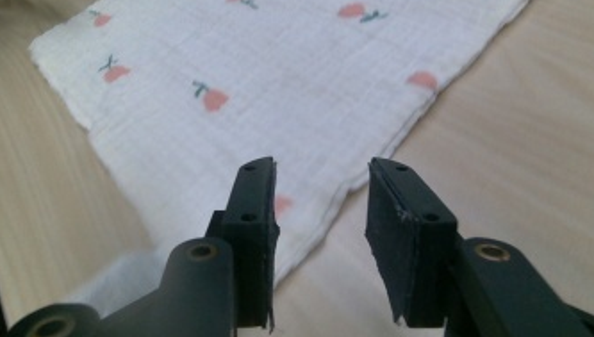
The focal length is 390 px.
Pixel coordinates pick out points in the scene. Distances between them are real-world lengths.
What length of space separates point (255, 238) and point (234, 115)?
14.1 cm

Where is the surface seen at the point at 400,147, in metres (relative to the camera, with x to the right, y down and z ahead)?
(0.046, -0.010, 0.173)

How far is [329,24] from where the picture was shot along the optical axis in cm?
23.1

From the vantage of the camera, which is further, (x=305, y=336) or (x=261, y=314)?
(x=305, y=336)

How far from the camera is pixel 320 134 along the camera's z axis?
185 millimetres

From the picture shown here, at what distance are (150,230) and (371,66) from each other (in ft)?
0.45

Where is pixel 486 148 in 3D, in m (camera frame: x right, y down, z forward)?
(0.079, -0.008, 0.164)

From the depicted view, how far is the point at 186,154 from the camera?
0.20 meters

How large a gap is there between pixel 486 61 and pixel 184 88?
0.532 feet

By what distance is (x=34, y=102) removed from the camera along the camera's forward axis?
0.25 metres

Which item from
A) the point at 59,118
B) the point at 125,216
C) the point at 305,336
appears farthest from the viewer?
the point at 59,118

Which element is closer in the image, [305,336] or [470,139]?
[305,336]

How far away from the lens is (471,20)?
0.21 metres

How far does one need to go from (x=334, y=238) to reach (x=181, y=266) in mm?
97

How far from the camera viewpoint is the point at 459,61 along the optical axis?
19.4cm

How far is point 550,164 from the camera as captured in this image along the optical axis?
0.15m

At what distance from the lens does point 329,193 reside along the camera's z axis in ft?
0.55

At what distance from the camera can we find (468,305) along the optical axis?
6.3cm

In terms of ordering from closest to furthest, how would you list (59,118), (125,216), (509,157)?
(509,157)
(125,216)
(59,118)

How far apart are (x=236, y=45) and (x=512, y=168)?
0.17m

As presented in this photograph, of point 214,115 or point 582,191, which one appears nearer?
point 582,191

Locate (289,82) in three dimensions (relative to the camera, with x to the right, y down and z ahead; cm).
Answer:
(-0.4, -4.6, 20.9)

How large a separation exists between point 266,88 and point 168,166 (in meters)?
0.07
